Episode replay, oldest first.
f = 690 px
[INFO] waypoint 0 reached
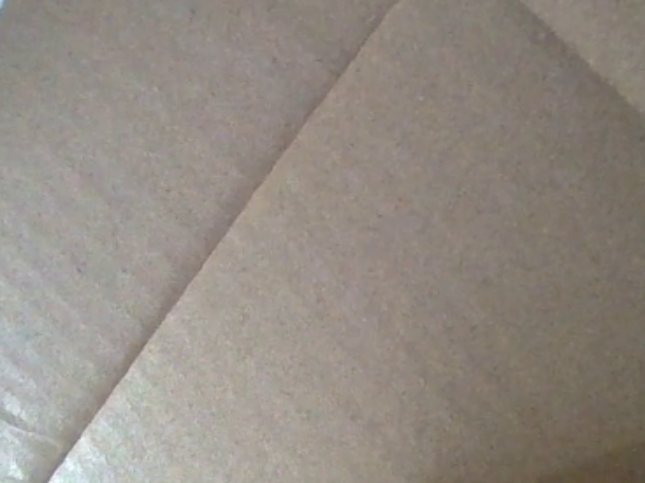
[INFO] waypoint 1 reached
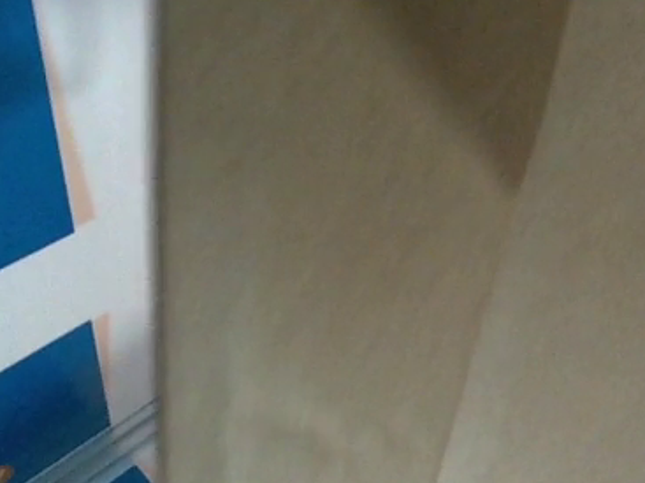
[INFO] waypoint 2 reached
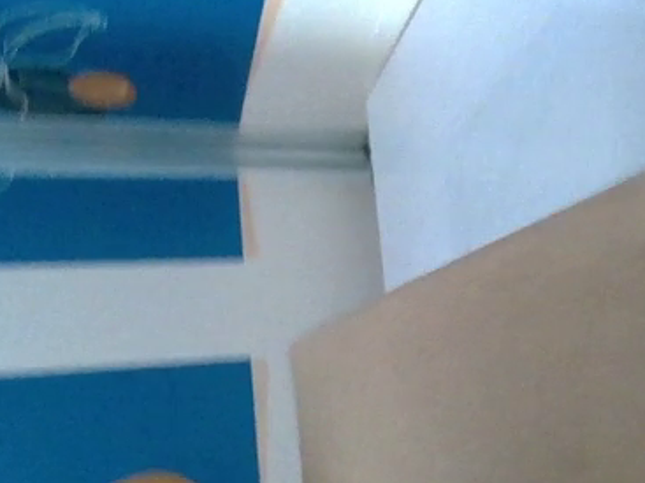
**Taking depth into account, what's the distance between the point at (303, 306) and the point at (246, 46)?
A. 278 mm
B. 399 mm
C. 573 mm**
A

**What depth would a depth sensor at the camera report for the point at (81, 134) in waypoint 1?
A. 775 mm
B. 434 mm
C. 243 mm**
B

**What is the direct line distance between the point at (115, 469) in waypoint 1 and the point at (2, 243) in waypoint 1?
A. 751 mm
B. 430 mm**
B

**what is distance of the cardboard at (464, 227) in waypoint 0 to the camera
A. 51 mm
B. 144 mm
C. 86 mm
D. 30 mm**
C

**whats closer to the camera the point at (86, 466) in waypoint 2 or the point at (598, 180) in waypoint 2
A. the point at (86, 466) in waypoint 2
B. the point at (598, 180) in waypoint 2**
B

